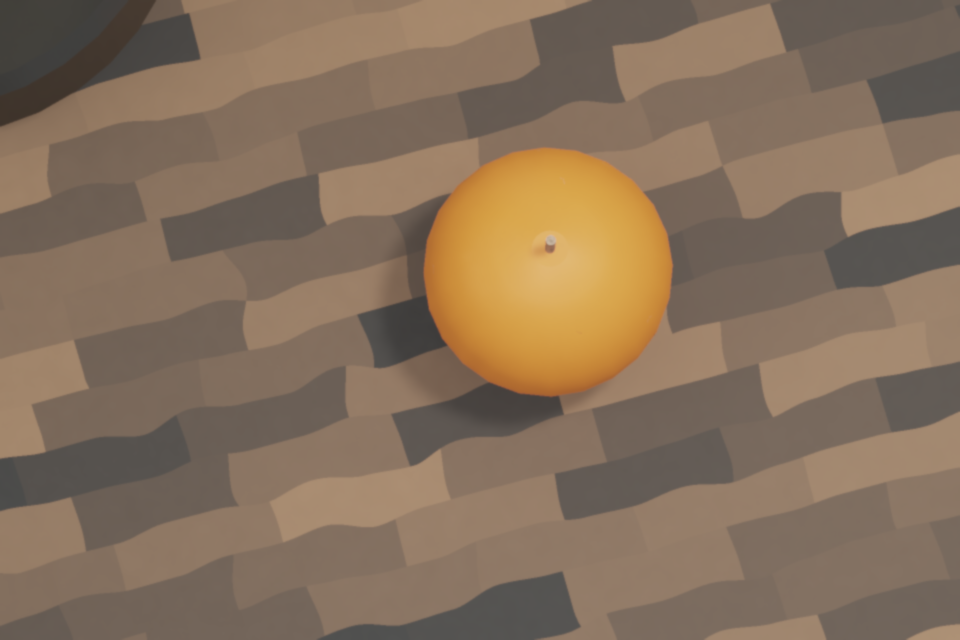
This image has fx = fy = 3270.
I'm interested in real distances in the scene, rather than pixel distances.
As the crow flies, pixel <667, 184> to pixel <134, 566> is 17.0 cm.
Pixel <100, 85> has a depth from the camera of 86.1 cm.
Pixel <106, 44> is at a depth of 84.3 cm.
From the lens, pixel <667, 184> is about 85.6 cm away.
